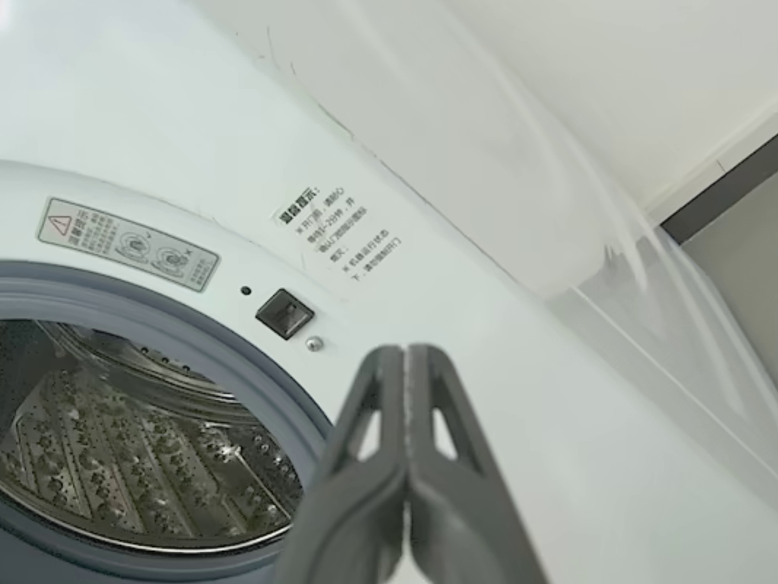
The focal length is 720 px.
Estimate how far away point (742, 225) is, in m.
0.902
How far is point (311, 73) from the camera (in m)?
0.300
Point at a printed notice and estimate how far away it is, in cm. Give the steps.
Pixel: (326, 215)
Endpoints: (302, 191), (378, 267)
Size in pixels = √((378 − 302)² + (267 − 191)²) = 107 px
True size ≈ 4.7 cm
Distance from the camera = focal length × true size / size in pixels = 720 × 4.7 / 107 = 31.6 cm
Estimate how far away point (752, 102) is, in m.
0.863
